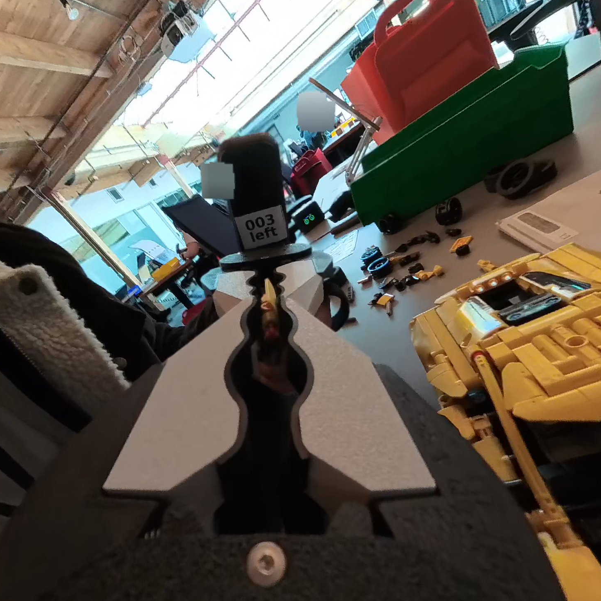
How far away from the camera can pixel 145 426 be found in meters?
0.07

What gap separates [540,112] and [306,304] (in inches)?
19.33

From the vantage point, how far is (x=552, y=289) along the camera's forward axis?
184 mm

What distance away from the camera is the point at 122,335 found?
35.9 cm

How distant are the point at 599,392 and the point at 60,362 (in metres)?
0.33

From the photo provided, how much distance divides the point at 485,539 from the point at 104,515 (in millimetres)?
66

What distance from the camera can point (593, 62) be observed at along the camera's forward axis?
0.67m

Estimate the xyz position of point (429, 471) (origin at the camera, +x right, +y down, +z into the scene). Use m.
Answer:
(0.025, 0.035, 0.066)

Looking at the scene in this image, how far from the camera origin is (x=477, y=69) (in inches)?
38.57

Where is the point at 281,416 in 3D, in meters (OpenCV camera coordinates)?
(-0.020, 0.114, 0.302)

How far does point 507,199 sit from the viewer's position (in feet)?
1.45

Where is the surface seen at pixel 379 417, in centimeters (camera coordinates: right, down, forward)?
(1.8, 2.9, 7.8)

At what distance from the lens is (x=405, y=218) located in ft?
1.92

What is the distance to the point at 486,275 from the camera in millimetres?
235

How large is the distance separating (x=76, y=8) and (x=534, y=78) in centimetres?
498.8

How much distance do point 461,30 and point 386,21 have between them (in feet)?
0.61

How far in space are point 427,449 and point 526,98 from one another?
55.0 cm

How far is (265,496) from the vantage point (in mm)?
228
